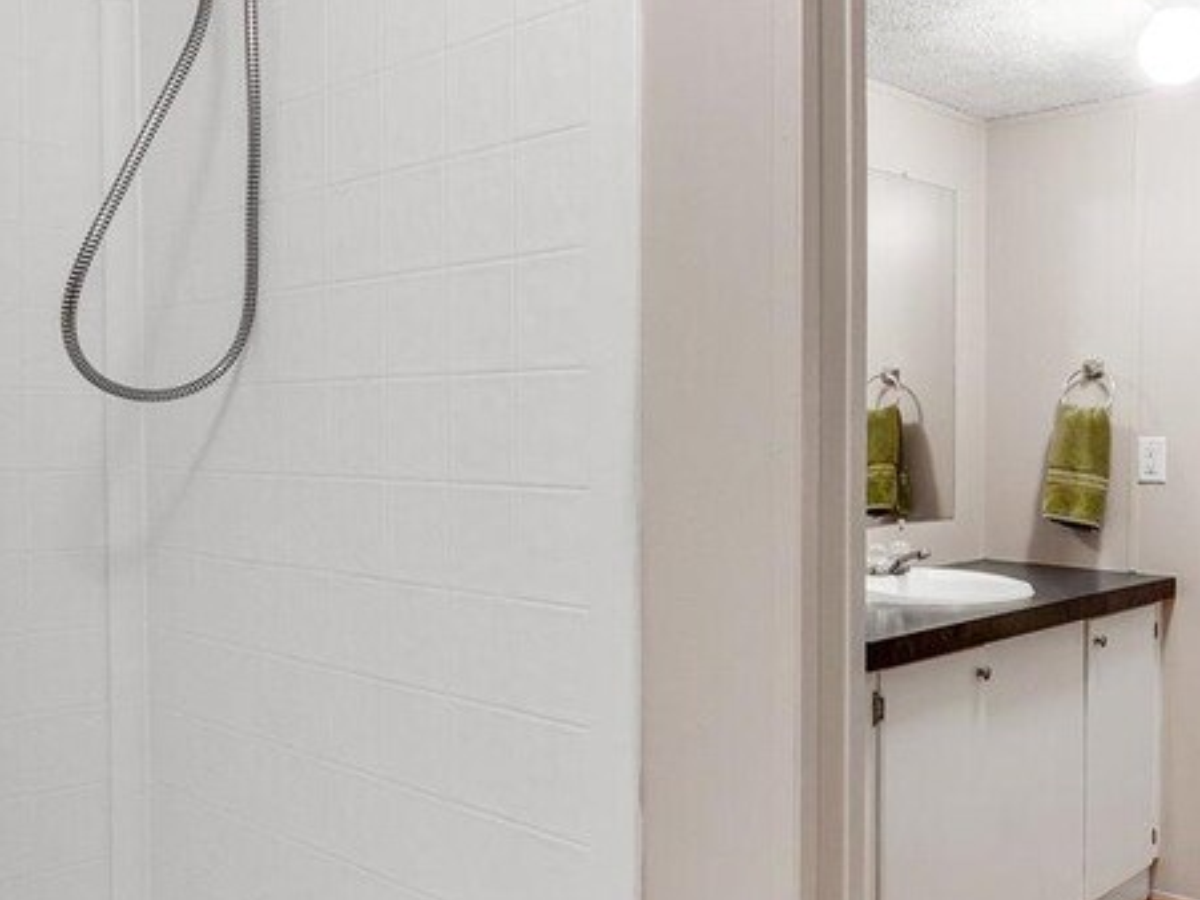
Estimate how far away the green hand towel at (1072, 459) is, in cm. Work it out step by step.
Edge pixels: (1085, 402), (1070, 530)
True span ≈ 32.9 cm
Span in the image = √((1085 − 1070)² + (530 − 402)²) = 129 px
Focal length ≈ 1290 px
Depth = focal length × true span ÷ span in the image = 1290 × 32.9 ÷ 129 = 329.0 cm
